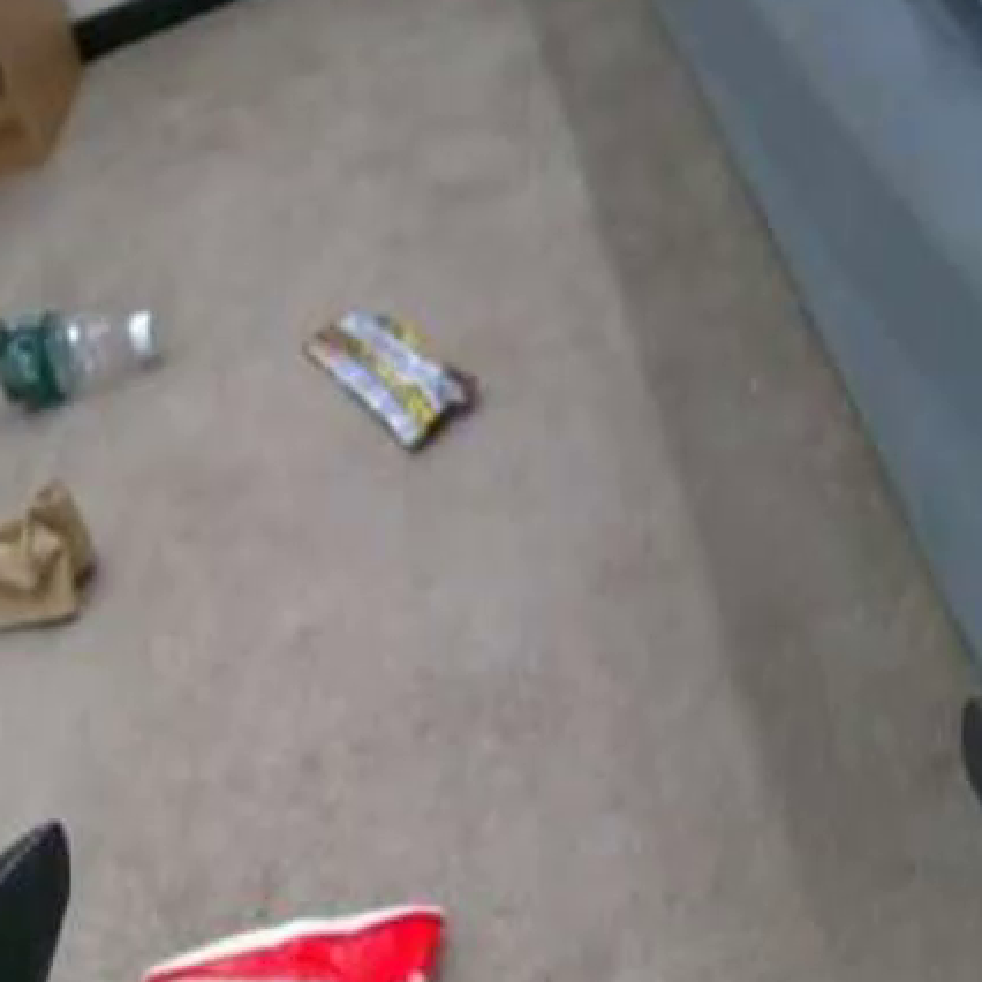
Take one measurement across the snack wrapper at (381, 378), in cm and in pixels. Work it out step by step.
Real size ≈ 6.4 cm
Opposite edges: (358, 402), (416, 343)
Size in the image = √((416 − 358)² + (402 − 343)²) = 83 px
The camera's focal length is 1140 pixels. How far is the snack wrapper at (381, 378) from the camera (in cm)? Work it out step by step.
Distance = focal length × real size ÷ size in the image = 1140 × 6.4 ÷ 83 = 87.9 cm
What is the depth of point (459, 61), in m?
1.332
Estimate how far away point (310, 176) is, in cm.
124.0
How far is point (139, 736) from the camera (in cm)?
74.2
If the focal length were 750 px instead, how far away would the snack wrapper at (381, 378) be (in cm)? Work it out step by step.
Distance = focal length × real size ÷ size in the image = 750 × 6.4 ÷ 83 = 57.8 cm
